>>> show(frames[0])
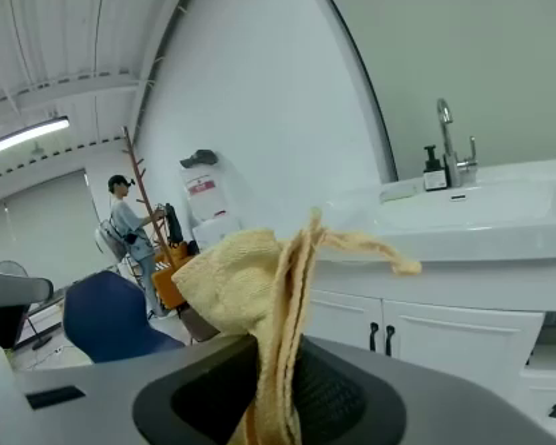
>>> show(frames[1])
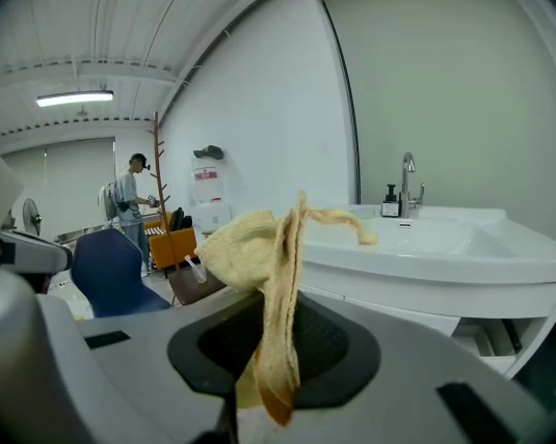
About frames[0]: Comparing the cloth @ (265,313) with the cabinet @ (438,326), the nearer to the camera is the cloth.
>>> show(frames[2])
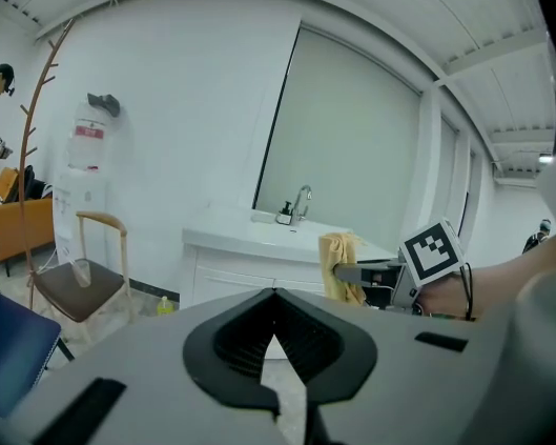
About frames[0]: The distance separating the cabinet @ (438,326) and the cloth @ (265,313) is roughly 386 millimeters.
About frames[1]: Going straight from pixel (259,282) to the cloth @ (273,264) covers 17 millimeters.
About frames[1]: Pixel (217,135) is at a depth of 1381 millimeters.
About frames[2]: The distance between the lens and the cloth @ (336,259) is 266 millimeters.
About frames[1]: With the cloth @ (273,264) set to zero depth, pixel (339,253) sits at 234 millimeters.
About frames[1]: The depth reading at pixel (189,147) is 1847 millimeters.
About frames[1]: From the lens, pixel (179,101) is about 1958 millimeters away.
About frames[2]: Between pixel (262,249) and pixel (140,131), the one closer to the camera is pixel (262,249).
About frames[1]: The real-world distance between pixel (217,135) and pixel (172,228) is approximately 1392 millimeters.
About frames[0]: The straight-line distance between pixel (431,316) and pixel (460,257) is 140 millimeters.
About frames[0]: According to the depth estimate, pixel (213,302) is 102 millimeters from the camera.
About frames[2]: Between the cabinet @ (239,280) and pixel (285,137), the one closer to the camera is the cabinet @ (239,280).
